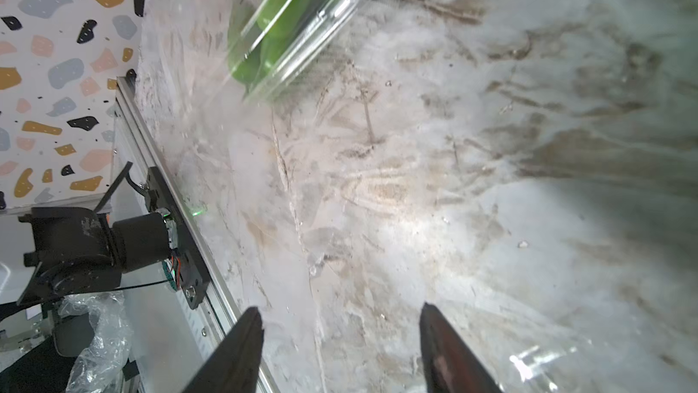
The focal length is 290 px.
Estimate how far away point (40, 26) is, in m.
0.42
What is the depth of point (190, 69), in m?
0.33
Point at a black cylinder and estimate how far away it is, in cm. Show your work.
Pixel: (142, 236)
Opposite edges: (136, 217), (147, 264)
Size in the image = √((147 − 136)² + (264 − 217)²) = 48 px
True size ≈ 5.8 cm
Depth = focal length × true size / size in the image = 290 × 5.8 / 48 = 35.0 cm
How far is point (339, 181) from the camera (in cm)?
20.1
